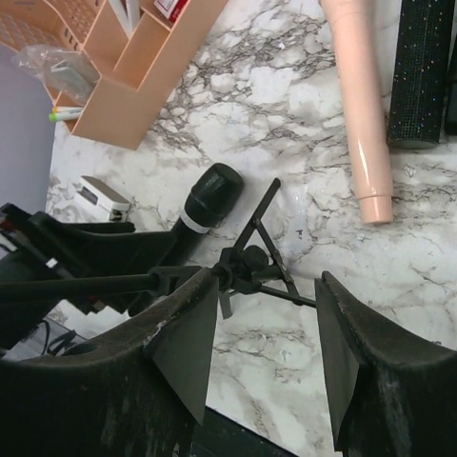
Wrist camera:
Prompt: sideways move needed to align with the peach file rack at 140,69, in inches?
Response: Left by 6.4 in.

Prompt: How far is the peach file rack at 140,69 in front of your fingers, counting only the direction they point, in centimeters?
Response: About 36.1 cm.

